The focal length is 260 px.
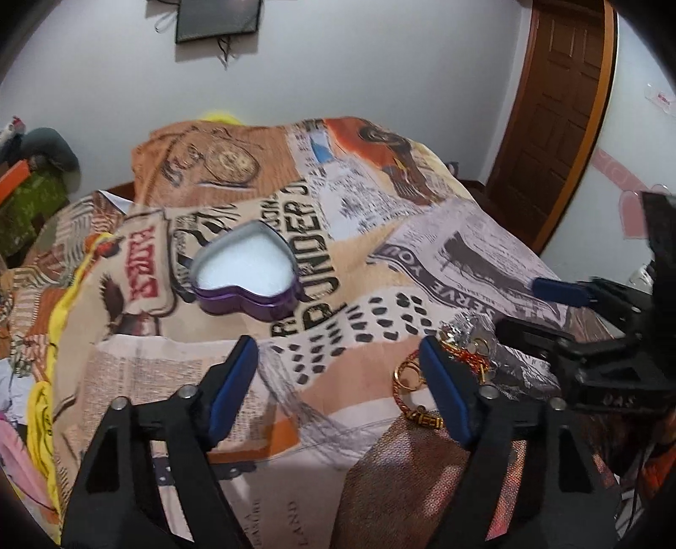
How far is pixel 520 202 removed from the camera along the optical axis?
1.616 metres

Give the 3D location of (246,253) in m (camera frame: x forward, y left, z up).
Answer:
(0.238, 0.089, 0.018)

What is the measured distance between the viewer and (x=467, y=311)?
19.9 centimetres

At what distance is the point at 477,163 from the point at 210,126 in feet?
6.891

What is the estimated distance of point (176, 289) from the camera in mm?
223

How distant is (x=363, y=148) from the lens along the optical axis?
2.083 feet

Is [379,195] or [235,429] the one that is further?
[379,195]

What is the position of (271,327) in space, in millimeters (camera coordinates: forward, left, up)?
(214, 57, -47)

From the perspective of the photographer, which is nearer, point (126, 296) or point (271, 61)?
point (126, 296)

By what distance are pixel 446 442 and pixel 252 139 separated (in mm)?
723

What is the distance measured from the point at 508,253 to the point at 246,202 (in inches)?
16.53

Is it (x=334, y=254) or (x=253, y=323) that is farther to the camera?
(x=334, y=254)

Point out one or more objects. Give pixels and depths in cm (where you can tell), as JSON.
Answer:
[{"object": "printed bedspread", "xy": [363, 237], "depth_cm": 29.4}, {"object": "heart-shaped tin", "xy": [247, 277], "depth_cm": 22.0}, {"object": "red-and-gold cord bracelet", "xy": [409, 386]}]

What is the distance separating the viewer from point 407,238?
0.266 m

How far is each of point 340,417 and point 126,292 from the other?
0.235 m

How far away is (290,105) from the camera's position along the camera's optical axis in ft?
3.788

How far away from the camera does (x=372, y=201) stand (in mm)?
343

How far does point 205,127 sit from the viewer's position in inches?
19.97
